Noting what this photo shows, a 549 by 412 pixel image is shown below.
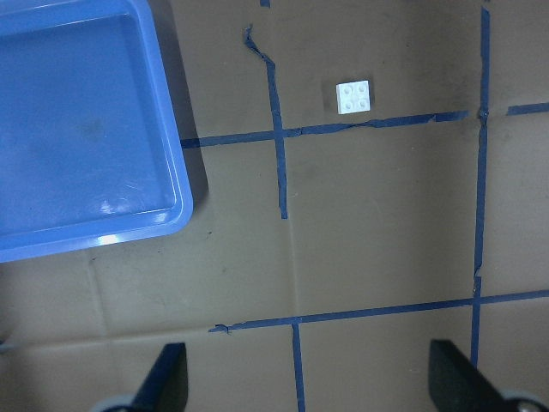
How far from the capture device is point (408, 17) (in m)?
0.43

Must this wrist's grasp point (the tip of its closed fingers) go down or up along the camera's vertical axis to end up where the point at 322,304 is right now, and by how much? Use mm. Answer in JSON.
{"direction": "down", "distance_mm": 69}

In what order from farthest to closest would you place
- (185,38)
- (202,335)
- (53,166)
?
1. (202,335)
2. (53,166)
3. (185,38)

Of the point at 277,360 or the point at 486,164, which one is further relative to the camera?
the point at 277,360

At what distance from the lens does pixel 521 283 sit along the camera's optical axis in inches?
20.19

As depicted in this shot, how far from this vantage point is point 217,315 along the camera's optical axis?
0.51 m

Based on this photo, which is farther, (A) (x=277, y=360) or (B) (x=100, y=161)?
(A) (x=277, y=360)

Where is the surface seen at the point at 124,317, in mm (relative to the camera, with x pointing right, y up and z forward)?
(-194, -142, 511)

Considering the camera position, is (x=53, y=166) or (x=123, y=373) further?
(x=123, y=373)

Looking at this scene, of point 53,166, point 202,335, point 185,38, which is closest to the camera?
point 185,38

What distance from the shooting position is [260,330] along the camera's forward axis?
52.0cm

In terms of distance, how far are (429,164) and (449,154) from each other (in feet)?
0.08

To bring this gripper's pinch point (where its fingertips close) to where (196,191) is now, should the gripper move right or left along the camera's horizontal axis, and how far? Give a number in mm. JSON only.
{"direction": "left", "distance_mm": 107}

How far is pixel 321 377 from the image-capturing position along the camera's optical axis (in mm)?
540

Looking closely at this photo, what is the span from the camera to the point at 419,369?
0.54 metres

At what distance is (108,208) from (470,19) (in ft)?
1.51

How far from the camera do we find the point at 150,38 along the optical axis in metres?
0.40

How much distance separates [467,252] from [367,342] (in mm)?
173

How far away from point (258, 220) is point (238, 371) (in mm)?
213

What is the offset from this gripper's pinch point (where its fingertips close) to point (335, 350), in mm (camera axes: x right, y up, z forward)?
(67, -134, 370)

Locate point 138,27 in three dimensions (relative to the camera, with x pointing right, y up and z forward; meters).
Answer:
(-0.146, 0.189, 0.421)

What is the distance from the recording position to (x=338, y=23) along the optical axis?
1.410ft

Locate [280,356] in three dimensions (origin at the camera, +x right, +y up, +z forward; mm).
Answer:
(5, -200, 530)

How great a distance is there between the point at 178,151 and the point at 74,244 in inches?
6.43

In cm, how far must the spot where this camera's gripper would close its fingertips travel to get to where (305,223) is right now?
32.8

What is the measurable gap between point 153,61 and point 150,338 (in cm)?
34.2

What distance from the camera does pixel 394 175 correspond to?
18.63 inches
